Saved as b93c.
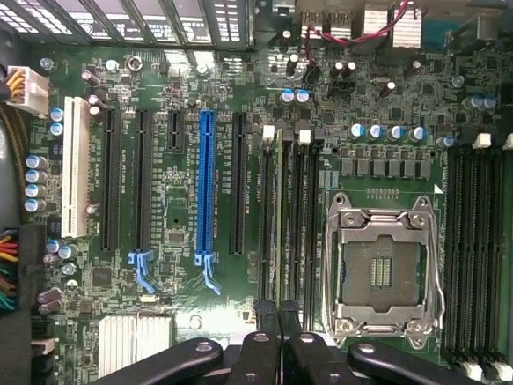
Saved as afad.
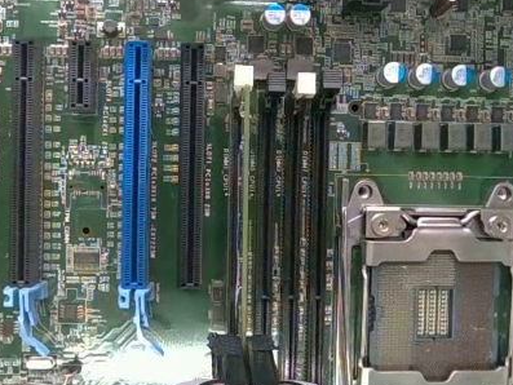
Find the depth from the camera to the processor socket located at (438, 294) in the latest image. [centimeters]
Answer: It's about 20.2 centimetres away.
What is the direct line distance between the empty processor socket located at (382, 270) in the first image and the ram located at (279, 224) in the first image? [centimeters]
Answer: I get 7.5 centimetres.
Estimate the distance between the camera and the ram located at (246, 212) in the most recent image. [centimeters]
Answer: Depth: 19.4 centimetres.
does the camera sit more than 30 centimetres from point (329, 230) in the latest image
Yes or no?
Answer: No.
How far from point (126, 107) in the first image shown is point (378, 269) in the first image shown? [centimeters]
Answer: Roughly 19.5 centimetres in a straight line.
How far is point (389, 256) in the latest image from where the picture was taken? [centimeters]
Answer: Roughly 19.5 centimetres from the viewpoint.
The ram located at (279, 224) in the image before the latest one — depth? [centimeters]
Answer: The camera is 22.2 centimetres from the ram located at (279, 224) in the image before the latest one.
